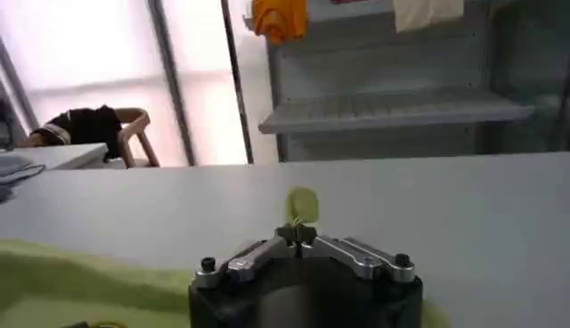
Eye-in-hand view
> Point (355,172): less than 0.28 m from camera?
no
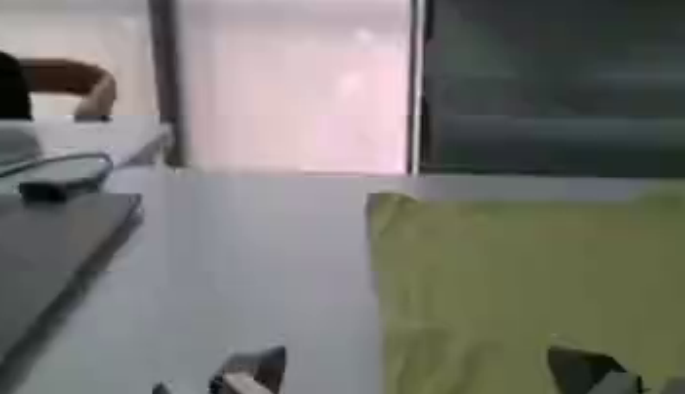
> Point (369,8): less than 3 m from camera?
yes
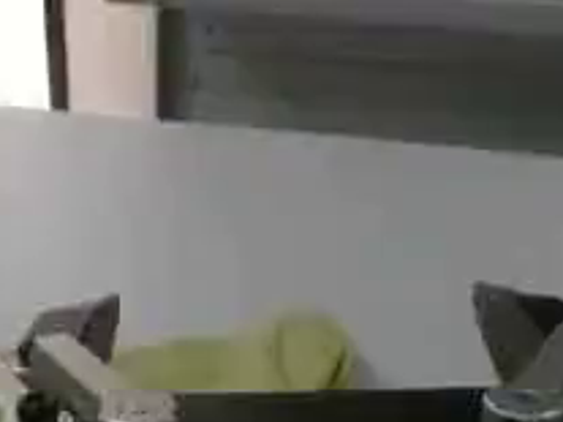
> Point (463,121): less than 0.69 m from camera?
no
